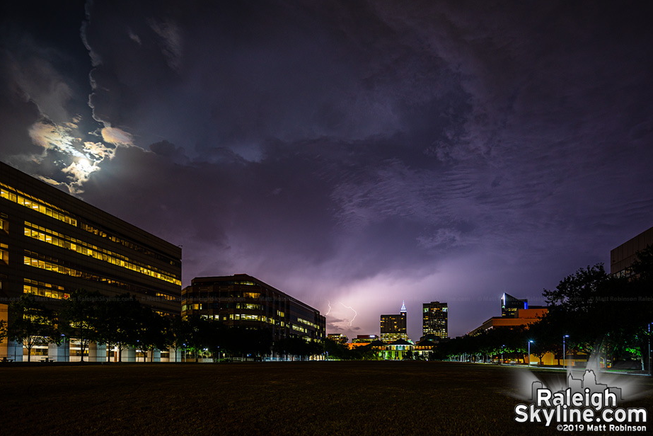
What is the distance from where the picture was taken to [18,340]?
75.1 metres

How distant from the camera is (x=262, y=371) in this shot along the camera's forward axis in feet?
155

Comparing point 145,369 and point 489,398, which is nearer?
point 489,398

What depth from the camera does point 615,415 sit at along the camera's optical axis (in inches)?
513

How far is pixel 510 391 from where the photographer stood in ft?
75.8

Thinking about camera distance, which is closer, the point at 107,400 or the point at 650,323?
the point at 107,400

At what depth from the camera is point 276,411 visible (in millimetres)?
14462

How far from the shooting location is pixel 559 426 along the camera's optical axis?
11671 mm

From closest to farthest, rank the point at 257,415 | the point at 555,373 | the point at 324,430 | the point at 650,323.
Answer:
the point at 324,430
the point at 257,415
the point at 650,323
the point at 555,373

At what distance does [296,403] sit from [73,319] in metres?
75.2

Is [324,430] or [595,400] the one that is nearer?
[324,430]

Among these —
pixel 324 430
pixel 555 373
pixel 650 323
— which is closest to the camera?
pixel 324 430

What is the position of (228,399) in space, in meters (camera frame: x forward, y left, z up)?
(17.90, 3.77, -7.01)

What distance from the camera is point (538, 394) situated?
1298cm

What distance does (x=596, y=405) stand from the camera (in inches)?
569

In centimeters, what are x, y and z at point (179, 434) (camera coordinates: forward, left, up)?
(1053, 335, -492)

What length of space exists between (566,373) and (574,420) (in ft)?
127

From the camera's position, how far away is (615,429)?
11457 millimetres

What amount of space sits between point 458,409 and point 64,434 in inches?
456

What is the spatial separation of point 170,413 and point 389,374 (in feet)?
111

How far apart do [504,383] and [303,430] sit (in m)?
22.5

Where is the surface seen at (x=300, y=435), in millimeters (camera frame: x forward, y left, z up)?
(10475, 592, -4918)

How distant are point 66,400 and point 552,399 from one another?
54.4 feet
